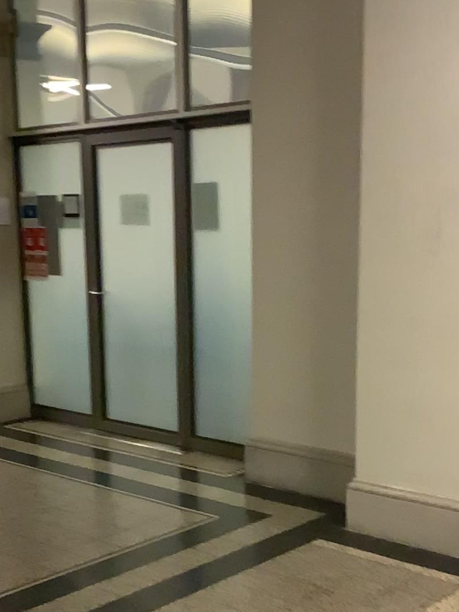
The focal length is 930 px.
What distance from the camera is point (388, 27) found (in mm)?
4301

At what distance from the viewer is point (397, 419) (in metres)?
4.40

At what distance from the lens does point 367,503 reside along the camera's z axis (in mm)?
4482

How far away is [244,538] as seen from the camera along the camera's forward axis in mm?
4387

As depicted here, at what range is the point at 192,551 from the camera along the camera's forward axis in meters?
4.21

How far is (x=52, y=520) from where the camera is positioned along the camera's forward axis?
4.63 meters

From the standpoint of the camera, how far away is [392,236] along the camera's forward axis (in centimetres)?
434
